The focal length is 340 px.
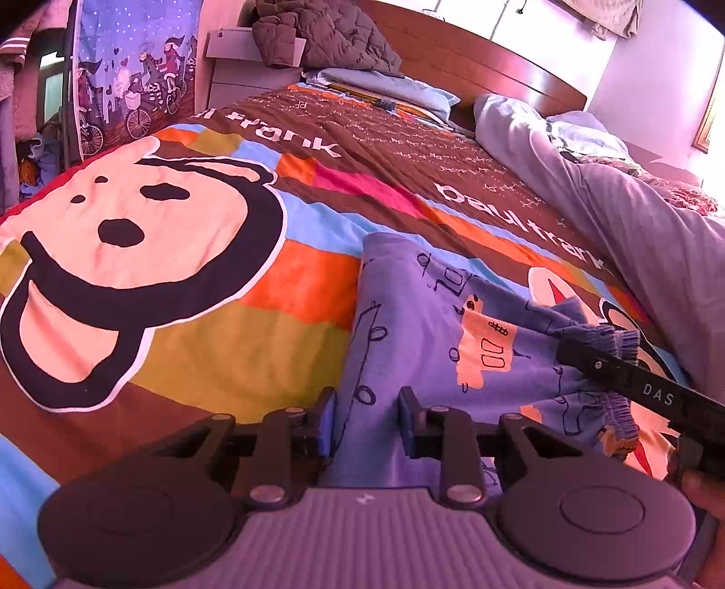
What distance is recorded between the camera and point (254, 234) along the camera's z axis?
258mm

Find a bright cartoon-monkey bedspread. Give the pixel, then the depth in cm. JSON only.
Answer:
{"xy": [136, 254], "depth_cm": 18.9}

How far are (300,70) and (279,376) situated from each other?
4.695 ft

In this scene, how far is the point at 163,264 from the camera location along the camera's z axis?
19.4 centimetres

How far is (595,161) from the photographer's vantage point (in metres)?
0.88

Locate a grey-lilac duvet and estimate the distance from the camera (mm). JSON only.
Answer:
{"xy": [635, 227], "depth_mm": 498}

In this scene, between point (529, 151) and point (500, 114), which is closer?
point (529, 151)

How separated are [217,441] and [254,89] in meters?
1.54

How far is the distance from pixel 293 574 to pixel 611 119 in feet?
7.18

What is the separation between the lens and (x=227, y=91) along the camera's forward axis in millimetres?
1164

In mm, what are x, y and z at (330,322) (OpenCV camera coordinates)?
(-23, 5, 217)

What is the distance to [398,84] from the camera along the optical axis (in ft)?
4.05

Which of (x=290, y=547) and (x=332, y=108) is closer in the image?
(x=290, y=547)

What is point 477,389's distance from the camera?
179mm

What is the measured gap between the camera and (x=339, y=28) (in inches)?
41.66

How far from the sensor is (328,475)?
0.392 ft

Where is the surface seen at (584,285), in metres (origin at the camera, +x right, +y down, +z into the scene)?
(0.346, -0.047, 0.453)

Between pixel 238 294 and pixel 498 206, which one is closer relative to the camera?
pixel 238 294

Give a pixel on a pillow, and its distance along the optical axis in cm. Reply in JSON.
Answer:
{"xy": [385, 86], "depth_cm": 119.4}

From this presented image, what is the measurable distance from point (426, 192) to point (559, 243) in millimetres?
288
